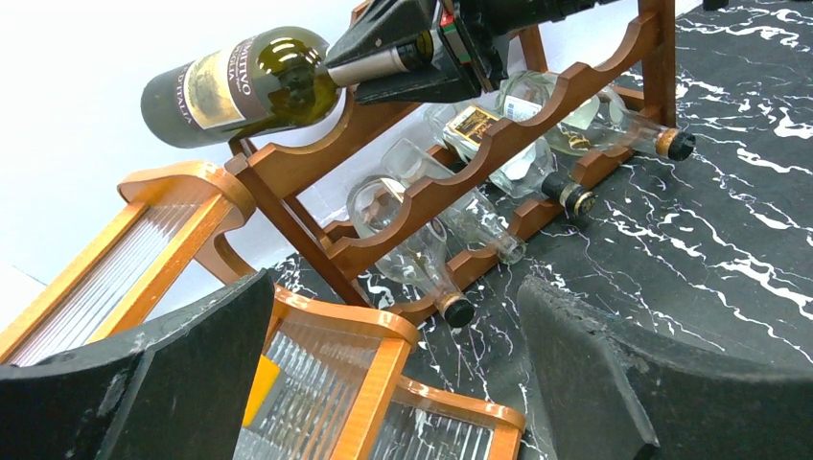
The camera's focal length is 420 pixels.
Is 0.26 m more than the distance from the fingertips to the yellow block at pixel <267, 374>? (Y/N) Y.
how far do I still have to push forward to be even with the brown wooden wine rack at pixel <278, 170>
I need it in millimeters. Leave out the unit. 147
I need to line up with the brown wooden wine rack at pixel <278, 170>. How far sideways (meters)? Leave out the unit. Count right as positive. -0.085
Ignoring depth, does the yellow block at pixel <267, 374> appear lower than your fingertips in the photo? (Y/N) Y.
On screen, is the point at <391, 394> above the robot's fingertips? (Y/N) N.
